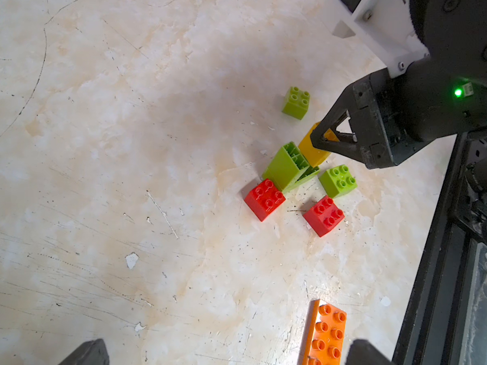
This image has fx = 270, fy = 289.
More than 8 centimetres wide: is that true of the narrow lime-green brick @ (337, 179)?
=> No
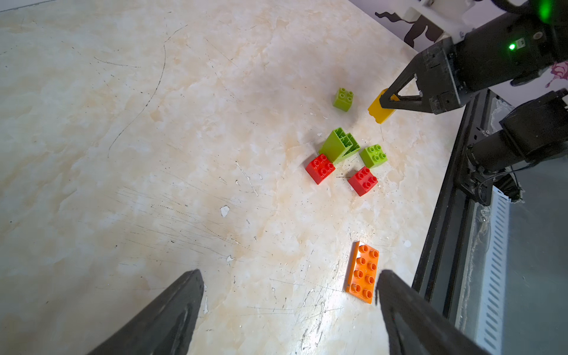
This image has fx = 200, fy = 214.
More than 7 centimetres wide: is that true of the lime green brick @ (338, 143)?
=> No
